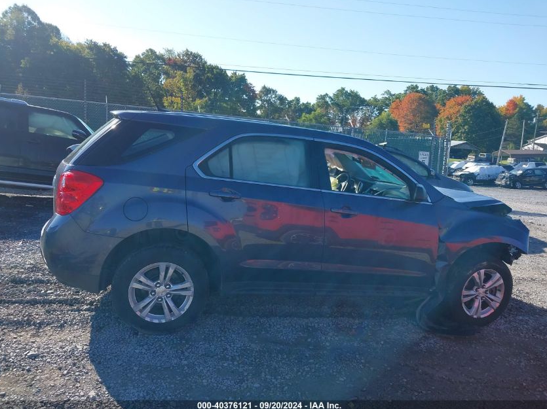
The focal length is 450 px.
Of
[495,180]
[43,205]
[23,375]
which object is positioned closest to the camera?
[23,375]

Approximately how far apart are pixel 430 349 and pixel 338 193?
65.2 inches

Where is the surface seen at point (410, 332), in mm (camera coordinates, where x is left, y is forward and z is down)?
(-1347, 4410, 1263)

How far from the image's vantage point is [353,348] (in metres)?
4.00

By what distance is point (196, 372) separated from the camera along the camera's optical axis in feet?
11.4

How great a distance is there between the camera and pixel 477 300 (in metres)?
4.51

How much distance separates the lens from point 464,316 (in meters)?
4.47

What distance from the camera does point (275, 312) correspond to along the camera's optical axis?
4.68 metres

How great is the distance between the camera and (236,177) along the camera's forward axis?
4.02m

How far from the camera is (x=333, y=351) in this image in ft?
12.9

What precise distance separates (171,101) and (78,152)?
34.0 m

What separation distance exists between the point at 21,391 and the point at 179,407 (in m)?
1.10

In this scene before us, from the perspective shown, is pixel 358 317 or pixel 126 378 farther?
pixel 358 317

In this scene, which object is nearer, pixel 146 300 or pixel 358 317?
pixel 146 300

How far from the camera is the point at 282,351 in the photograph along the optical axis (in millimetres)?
3879

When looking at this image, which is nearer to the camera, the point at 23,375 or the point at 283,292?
the point at 23,375

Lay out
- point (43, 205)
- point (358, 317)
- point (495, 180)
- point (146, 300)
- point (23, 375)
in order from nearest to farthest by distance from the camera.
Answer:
1. point (23, 375)
2. point (146, 300)
3. point (358, 317)
4. point (43, 205)
5. point (495, 180)

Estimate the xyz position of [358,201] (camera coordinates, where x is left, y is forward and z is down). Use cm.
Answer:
(-80, 422, -3)

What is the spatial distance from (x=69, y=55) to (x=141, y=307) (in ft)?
114

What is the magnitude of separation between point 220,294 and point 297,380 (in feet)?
3.51

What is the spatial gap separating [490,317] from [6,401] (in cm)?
428

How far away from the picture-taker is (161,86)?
43499 millimetres

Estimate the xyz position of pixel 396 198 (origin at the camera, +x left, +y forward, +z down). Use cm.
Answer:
(-119, 435, -6)
